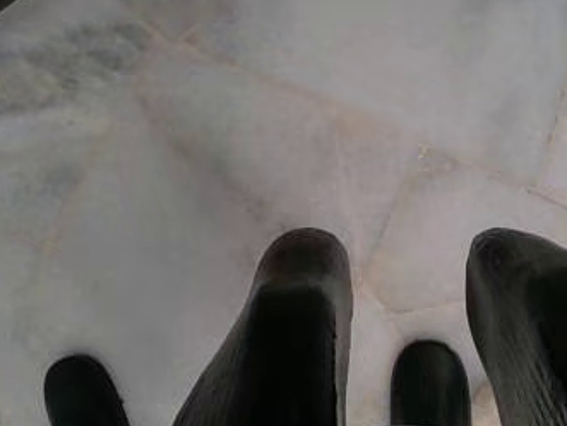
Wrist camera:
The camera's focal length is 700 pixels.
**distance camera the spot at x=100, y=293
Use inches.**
28.7 inches.

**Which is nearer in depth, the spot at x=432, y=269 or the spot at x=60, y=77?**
That's the spot at x=432, y=269.

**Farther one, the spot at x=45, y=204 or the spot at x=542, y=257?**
The spot at x=45, y=204.

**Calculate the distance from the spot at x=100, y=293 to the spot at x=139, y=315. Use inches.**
Straight line: 1.9 inches.

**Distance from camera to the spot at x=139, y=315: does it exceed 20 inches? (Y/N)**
Y

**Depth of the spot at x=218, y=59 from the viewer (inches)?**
The camera is 28.9 inches from the spot at x=218, y=59.

